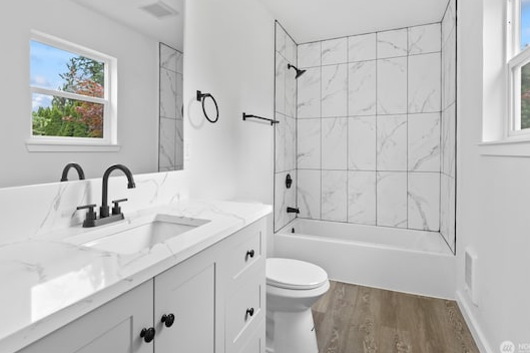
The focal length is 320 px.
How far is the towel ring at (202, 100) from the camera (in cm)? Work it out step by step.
Edge pixels: (199, 90), (214, 123)
Physical span ≈ 22.2 cm
Span in the image = √((214 - 199)² + (123 - 90)²) = 36 px
Distance = focal length · physical span / span in the image = 320 · 22.2 / 36 = 197.3 cm
